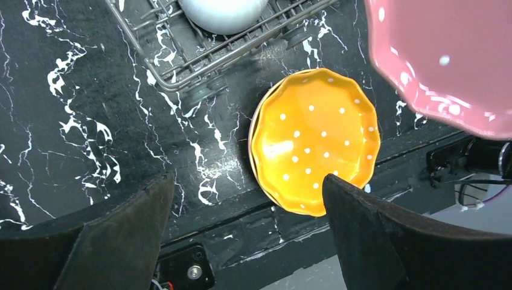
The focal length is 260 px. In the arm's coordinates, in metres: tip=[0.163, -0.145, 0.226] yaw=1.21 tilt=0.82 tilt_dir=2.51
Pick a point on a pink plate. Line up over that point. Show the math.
Pink plate: at (441, 39)
Where the gripper would land: (206, 146)
Offset right in the image ≈ 0.129 m
Offset up in the image ≈ 0.085 m
Image right, in the arm's axes = (cos(yaw), sin(yaw)) = (cos(1.21), sin(1.21)) = (0.353, 0.936)
Image up, in the arm's axes = (-sin(yaw), cos(yaw)) = (-0.936, 0.353)
Move = offset right · image right + offset up · image up = 0.129 · (0.353, 0.936) + 0.085 · (-0.936, 0.353) = (-0.034, 0.151) m
Goal = tip + move = (0.163, -0.145) + (-0.034, 0.151) = (0.129, 0.006) m
Length of the move = √((-0.034)² + 0.151²) = 0.155 m
Lined up before the move (within 0.02 m)? 0.155 ≥ 0.02, so no
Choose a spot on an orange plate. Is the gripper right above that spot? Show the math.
Orange plate: at (315, 138)
Where the gripper would land: (206, 146)
Offset right in the image ≈ 0.146 m
Offset up in the image ≈ 0.010 m
Image right, in the arm's axes = (cos(yaw), sin(yaw)) = (cos(1.21), sin(1.21)) = (0.353, 0.936)
Image up, in the arm's axes = (-sin(yaw), cos(yaw)) = (-0.936, 0.353)
Move = offset right · image right + offset up · image up = 0.146 · (0.353, 0.936) + 0.010 · (-0.936, 0.353) = (0.042, 0.140) m
Goal = tip + move = (0.163, -0.145) + (0.042, 0.140) = (0.205, -0.005) m
Length of the move = √(0.042² + 0.140²) = 0.146 m
Lined up (within 0.02 m)? 0.146 ≥ 0.02, so no
